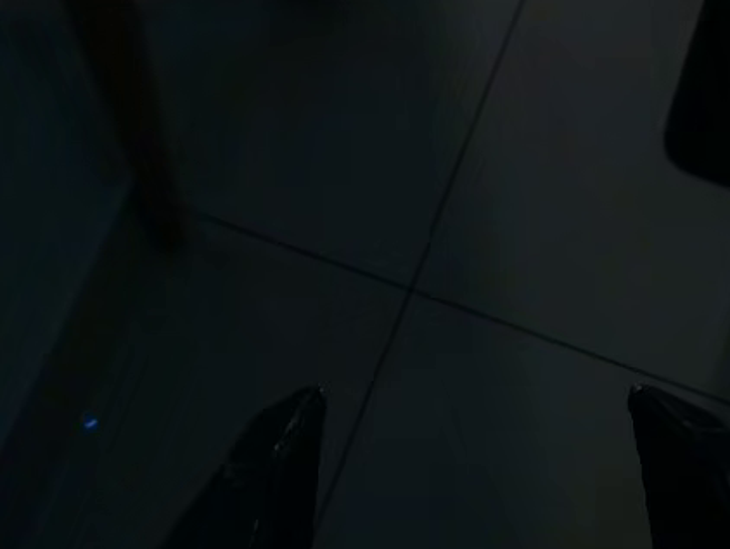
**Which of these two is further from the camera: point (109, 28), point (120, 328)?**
point (120, 328)

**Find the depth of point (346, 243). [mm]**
800 millimeters

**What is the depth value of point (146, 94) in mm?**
581 millimeters

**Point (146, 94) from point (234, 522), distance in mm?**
553 millimeters

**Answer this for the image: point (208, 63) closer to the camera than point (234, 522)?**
no

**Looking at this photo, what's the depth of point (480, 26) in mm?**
860 millimeters

